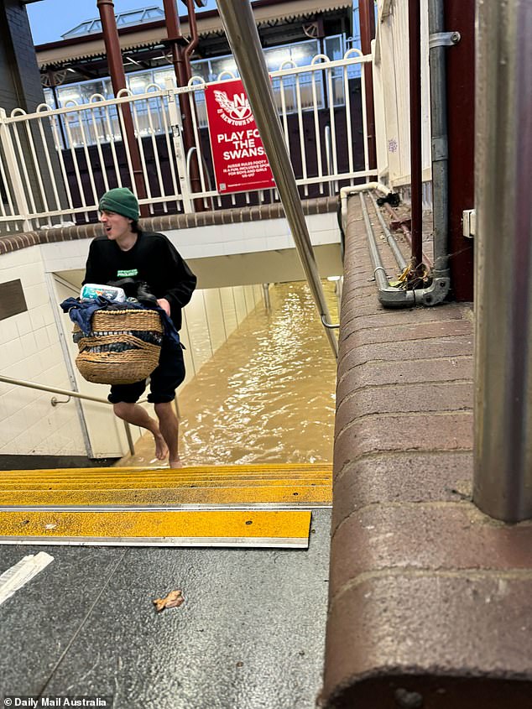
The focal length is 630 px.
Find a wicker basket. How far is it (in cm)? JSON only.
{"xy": [119, 346], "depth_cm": 331.0}
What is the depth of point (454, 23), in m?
2.093
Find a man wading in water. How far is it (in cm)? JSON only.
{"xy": [169, 295], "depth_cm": 368.1}
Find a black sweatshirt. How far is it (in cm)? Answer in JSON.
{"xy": [143, 268], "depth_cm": 370.8}
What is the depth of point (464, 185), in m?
2.179
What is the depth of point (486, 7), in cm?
130.0
